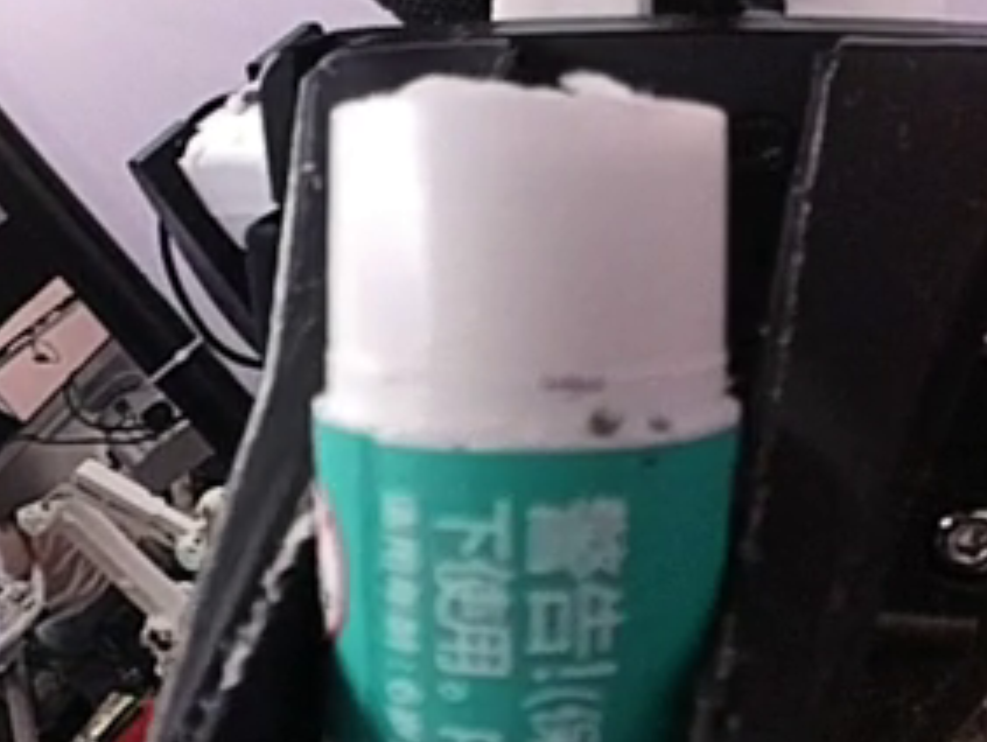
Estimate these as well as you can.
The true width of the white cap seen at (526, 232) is 2.0 cm.
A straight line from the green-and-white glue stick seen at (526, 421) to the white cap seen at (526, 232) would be 0.9 cm long.
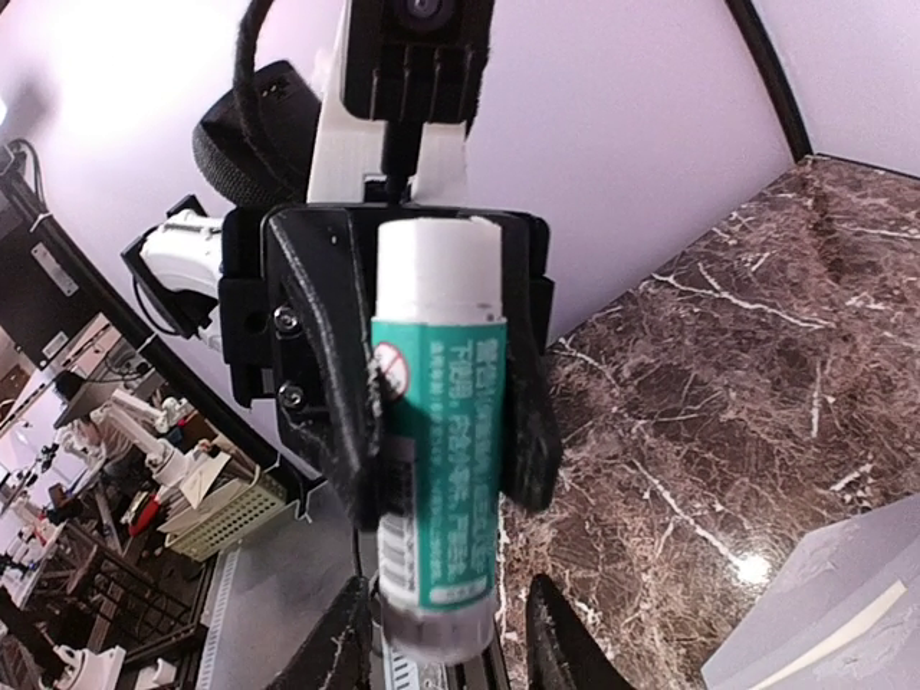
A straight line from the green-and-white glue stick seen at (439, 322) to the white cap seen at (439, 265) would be 0.9 cm long.
